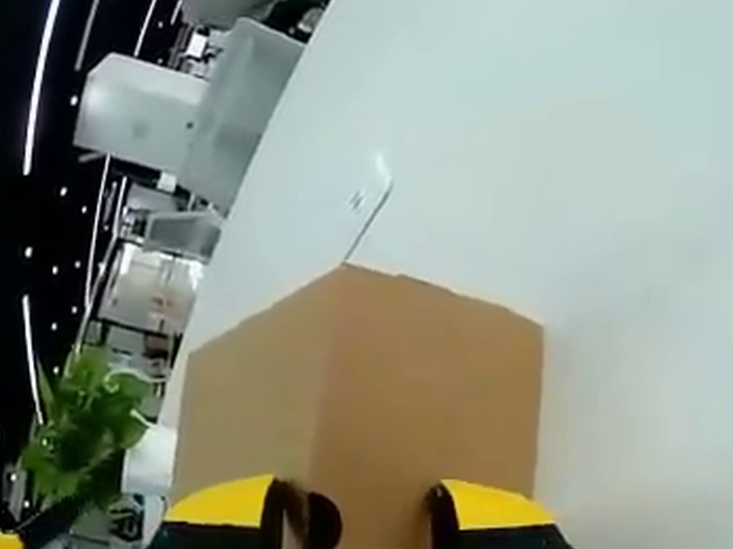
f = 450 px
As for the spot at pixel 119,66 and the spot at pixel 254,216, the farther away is the spot at pixel 119,66.
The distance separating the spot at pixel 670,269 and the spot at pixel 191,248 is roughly two hundred sixty-nine centimetres.
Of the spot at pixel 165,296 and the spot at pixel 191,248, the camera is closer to the spot at pixel 191,248.
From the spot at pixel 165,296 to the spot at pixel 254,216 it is four hundred ninety centimetres.
